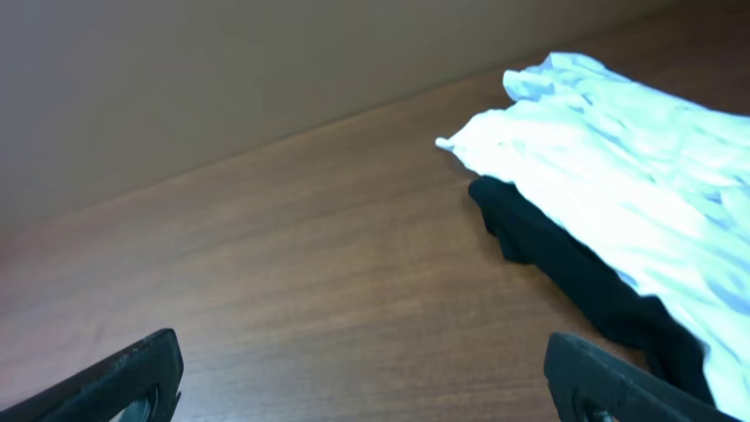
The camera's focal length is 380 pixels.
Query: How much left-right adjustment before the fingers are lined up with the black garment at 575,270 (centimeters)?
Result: Right: 14.5 cm.
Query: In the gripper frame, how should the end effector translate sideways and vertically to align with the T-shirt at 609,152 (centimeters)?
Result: Right: 21.3 cm, down: 2.3 cm.
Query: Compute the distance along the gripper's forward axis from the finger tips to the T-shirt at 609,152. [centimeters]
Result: 26.0 cm.
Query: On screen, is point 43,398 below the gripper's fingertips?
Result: Yes.
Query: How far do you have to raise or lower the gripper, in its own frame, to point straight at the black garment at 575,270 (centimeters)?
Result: Down: 8.0 cm.
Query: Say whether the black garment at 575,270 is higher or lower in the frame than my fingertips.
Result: Higher.
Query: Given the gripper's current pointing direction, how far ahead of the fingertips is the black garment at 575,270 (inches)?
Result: 6.2 in.
